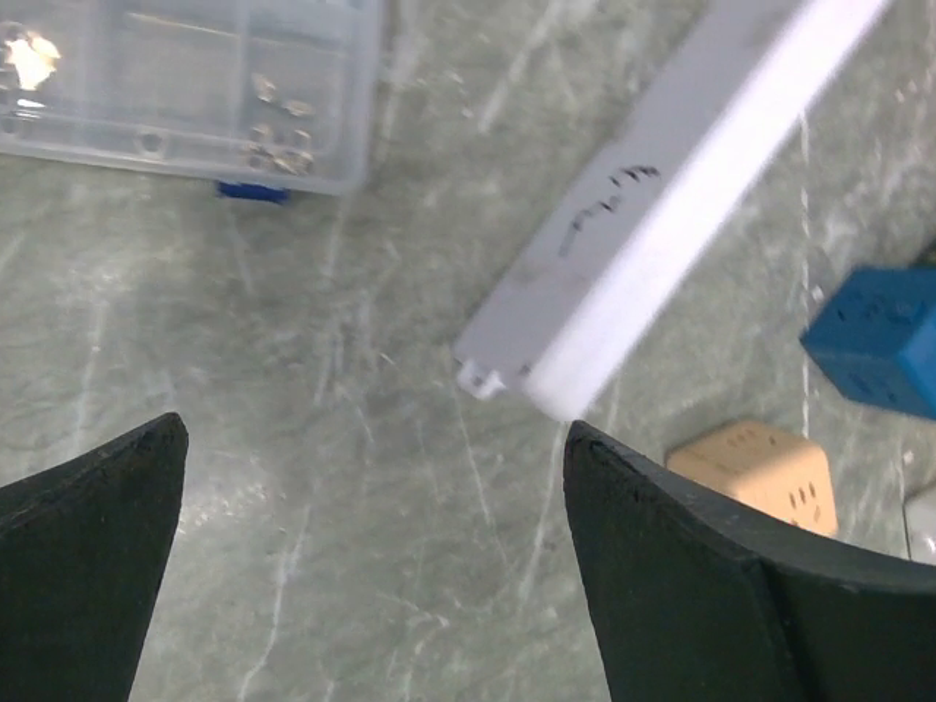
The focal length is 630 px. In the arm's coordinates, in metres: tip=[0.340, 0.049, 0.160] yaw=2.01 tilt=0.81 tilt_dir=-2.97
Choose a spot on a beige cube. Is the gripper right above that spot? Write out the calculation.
Beige cube: at (752, 461)
Spot straight below the gripper: (302, 354)
Error right in the image ~ 0.224 m
Error up in the image ~ -0.054 m
Image right, in the arm's axes = (cos(yaw), sin(yaw)) = (cos(2.01), sin(2.01)) = (-0.425, 0.905)
Image up, in the arm's axes = (-sin(yaw), cos(yaw)) = (-0.905, -0.425)
Move = error right * image right + error up * image up = 0.224 * (-0.425, 0.905) + (-0.054) * (-0.905, -0.425) = (-0.046, 0.226) m
Target = tip + move = (0.340, 0.049) + (-0.046, 0.226) = (0.294, 0.275) m
Distance to move = sqrt((-0.046)**2 + 0.226**2) = 0.231 m
Lined up (within 0.02 m)? 0.231 >= 0.02, so no
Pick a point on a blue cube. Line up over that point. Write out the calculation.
Blue cube: at (904, 340)
Spot straight below the gripper: (302, 354)
Error right in the image ~ 0.298 m
Error up in the image ~ 0.008 m
Image right, in the arm's axes = (cos(yaw), sin(yaw)) = (cos(2.01), sin(2.01)) = (-0.425, 0.905)
Image up, in the arm's axes = (-sin(yaw), cos(yaw)) = (-0.905, -0.425)
Move = error right * image right + error up * image up = 0.298 * (-0.425, 0.905) + 0.008 * (-0.905, -0.425) = (-0.134, 0.266) m
Target = tip + move = (0.340, 0.049) + (-0.134, 0.266) = (0.206, 0.315) m
Distance to move = sqrt((-0.134)**2 + 0.266**2) = 0.298 m
Lined up to begin with (within 0.02 m)? 0.298 >= 0.02, so no
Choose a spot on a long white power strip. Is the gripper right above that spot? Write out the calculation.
Long white power strip: at (559, 325)
Spot straight below the gripper: (302, 354)
Error right in the image ~ 0.090 m
Error up in the image ~ 0.018 m
Image right, in the arm's axes = (cos(yaw), sin(yaw)) = (cos(2.01), sin(2.01)) = (-0.425, 0.905)
Image up, in the arm's axes = (-sin(yaw), cos(yaw)) = (-0.905, -0.425)
Move = error right * image right + error up * image up = 0.090 * (-0.425, 0.905) + 0.018 * (-0.905, -0.425) = (-0.055, 0.074) m
Target = tip + move = (0.340, 0.049) + (-0.055, 0.074) = (0.285, 0.123) m
Distance to move = sqrt((-0.055)**2 + 0.074**2) = 0.092 m
Lined up (within 0.02 m)? 0.092 >= 0.02, so no
